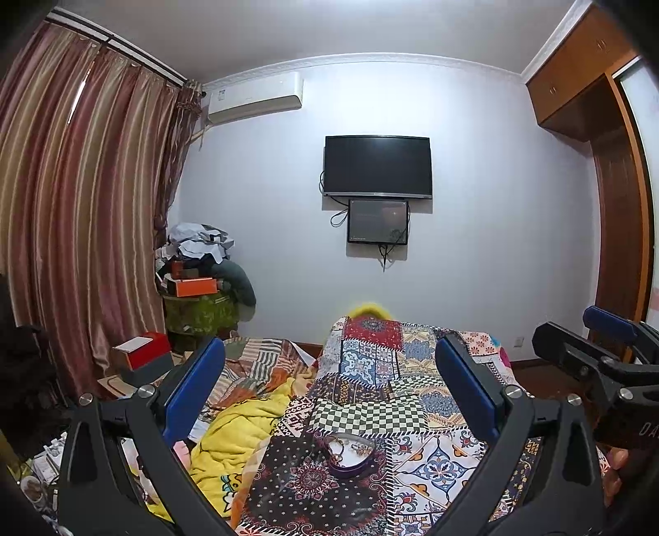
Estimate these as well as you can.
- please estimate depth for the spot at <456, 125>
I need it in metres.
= 1.48
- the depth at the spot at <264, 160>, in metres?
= 1.78
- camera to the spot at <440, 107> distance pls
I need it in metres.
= 1.49
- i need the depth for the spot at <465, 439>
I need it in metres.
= 0.38
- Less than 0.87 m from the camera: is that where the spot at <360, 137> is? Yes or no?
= no
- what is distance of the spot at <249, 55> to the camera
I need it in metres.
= 1.48
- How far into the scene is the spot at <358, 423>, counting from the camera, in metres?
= 0.48
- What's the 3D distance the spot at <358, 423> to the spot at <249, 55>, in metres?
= 2.42
